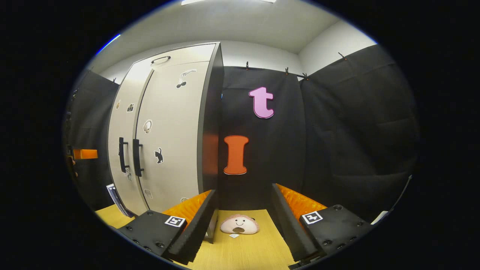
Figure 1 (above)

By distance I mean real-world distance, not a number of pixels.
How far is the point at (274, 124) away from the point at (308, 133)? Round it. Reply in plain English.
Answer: They're about 31 cm apart.
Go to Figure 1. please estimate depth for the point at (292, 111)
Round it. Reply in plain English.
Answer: It's roughly 90 cm from the lens.
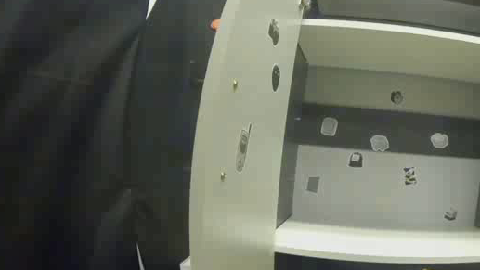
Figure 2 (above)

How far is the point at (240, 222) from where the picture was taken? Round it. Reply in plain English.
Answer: Depth: 34 cm.
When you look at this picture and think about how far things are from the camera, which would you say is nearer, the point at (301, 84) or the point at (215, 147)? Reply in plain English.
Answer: I'd say the point at (215, 147).
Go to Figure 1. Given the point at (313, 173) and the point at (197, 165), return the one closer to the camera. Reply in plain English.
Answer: The point at (197, 165) is closer to the camera.
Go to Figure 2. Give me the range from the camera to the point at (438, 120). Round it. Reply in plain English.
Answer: Looks like 64 cm.
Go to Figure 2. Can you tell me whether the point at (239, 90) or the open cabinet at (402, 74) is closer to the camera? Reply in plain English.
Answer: The point at (239, 90), it seems.
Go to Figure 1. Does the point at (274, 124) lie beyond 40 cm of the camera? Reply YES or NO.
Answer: YES.
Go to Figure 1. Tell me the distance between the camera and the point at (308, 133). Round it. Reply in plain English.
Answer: Roughly 86 cm.
